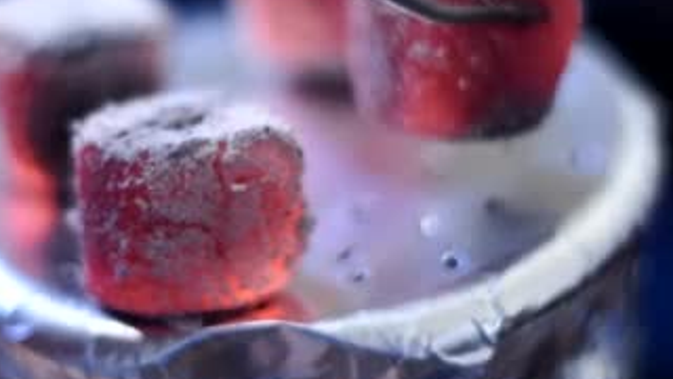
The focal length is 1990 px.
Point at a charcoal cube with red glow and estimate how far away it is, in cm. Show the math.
Pixel: (188, 205)
Opposite edges: (78, 190), (308, 220)
Size in pixels = sqrt((308 - 78)^2 + (220 - 190)^2) = 232 px
True size ≈ 2.4 cm
Distance = focal length * true size / size in pixels = 1990 * 2.4 / 232 = 20.6 cm
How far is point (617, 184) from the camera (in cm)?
22.8
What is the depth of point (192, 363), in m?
0.203
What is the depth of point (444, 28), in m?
0.215
